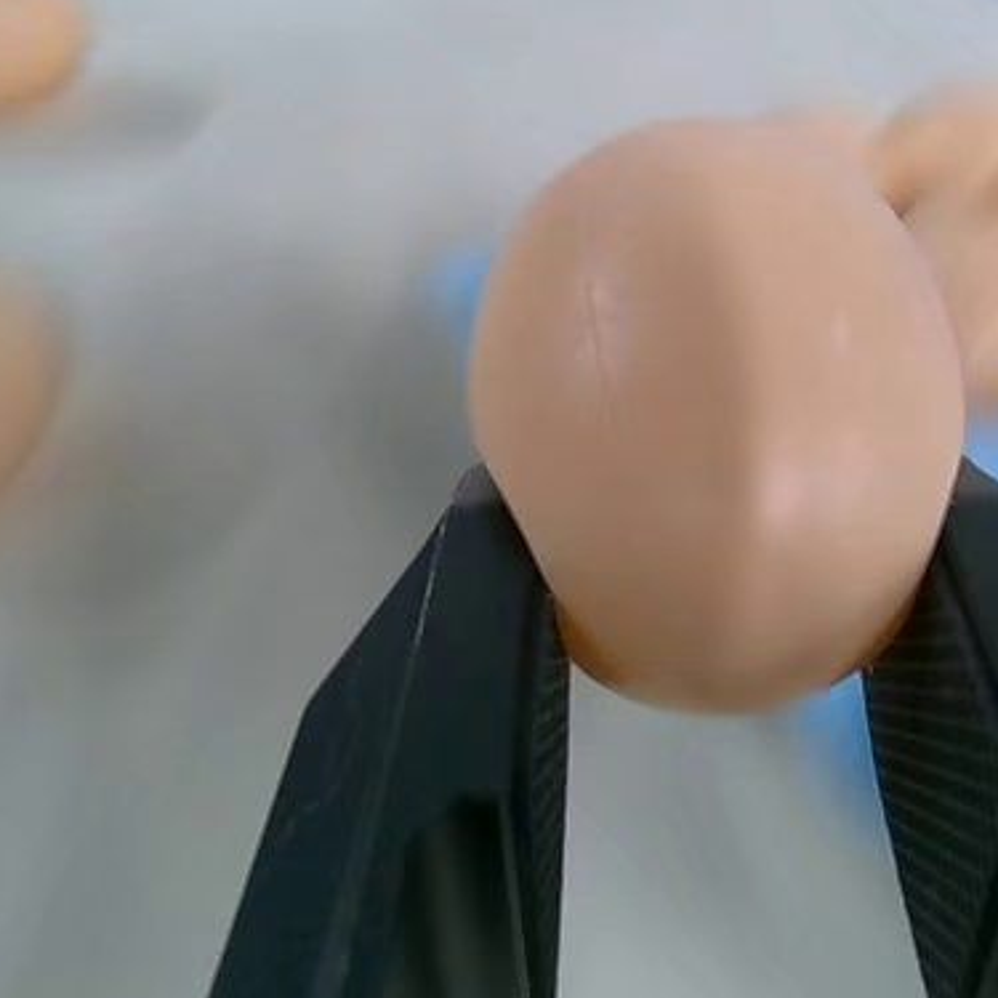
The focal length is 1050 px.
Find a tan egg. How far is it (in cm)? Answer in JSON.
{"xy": [717, 381], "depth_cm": 6.6}
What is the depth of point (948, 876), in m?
0.067
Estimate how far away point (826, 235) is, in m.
0.072
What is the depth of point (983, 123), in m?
0.230
